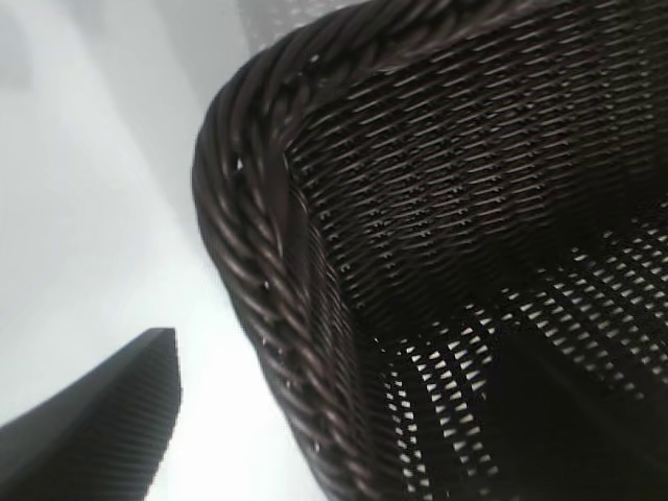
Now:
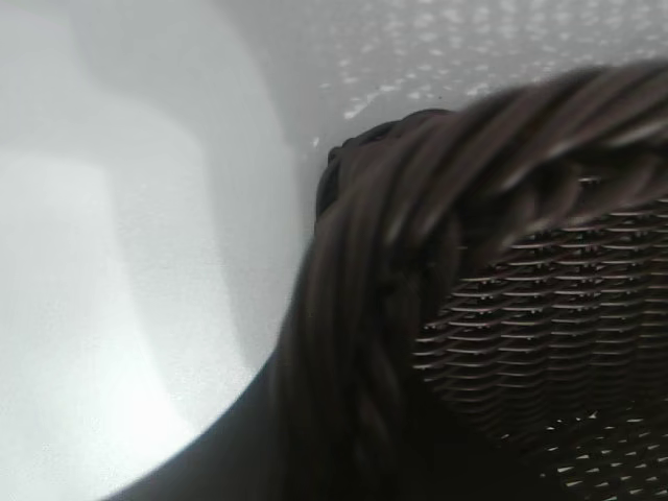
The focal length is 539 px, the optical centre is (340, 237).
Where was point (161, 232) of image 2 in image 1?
[184, 192]
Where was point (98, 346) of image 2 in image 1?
[146, 283]
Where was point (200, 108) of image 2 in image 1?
[205, 96]
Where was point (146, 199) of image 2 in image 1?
[172, 168]
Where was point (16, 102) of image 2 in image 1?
[74, 104]
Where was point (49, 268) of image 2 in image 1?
[106, 225]
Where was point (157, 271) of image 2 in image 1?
[184, 223]
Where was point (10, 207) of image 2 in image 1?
[75, 181]
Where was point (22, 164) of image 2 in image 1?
[81, 148]
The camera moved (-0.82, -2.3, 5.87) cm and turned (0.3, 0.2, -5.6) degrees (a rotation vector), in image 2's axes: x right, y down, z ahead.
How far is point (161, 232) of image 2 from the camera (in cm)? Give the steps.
Same point in image 1: (184, 192)
Lens distortion: small
Corrected for the turn = (184, 192) rotated by (-0.3, -0.2, 5.6) degrees = (187, 180)
Parallax in y = 180 - 232 = -52 px
Pixels from centre = 180 - 237 = -57 px
Depth = (focal length × move down - pixels from centre × move ahead) / parallax = (539 × (-2.3) - (-57) × 5.87) / (-52) = (-1239.7 - (-334.59)) / (-52) = -905.11 / (-52) = 17.4 cm
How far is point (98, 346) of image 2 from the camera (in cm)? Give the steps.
Same point in image 1: (146, 283)
Lens distortion: small
Corrected for the turn = (146, 283) rotated by (-0.3, -0.2, 5.6) degrees = (140, 267)
Parallax in y = 267 - 346 = -79 px
Pixels from centre = 267 - 237 = 30 px
Depth = (focal length × move down - pixels from centre × move ahead) / parallax = (539 × (-2.3) - 30 × 5.87) / (-79) = (-1239.7 - 176.1) / (-79) = -1415.8 / (-79) = 17.9 cm
